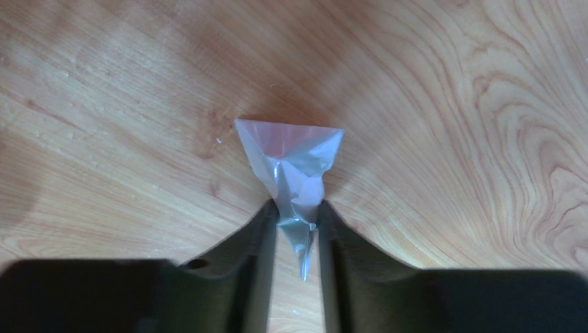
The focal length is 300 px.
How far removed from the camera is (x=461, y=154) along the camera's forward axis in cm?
14.5

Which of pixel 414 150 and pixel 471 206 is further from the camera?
pixel 471 206

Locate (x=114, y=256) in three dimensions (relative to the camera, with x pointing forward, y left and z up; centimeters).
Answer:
(16.2, 10.1, -4.7)

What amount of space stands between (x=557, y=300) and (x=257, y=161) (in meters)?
0.108

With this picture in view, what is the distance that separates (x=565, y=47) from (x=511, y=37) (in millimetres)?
25

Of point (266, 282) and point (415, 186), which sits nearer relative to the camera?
point (266, 282)

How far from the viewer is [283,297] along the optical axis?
0.650ft

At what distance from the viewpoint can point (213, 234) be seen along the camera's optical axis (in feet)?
0.524

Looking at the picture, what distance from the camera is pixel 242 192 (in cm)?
14.6

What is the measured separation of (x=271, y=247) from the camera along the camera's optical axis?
0.372ft

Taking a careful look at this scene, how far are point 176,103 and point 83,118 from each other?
0.123 ft

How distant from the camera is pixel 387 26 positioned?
4.28 inches

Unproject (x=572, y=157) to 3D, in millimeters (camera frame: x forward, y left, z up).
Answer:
(153, -140, 6)

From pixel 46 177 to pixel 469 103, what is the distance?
188mm

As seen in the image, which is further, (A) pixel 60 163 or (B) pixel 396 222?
(B) pixel 396 222

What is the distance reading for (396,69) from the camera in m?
0.118

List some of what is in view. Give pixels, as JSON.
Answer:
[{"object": "crumpled clear plastic scrap", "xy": [295, 159]}]

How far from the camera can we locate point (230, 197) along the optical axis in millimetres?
146
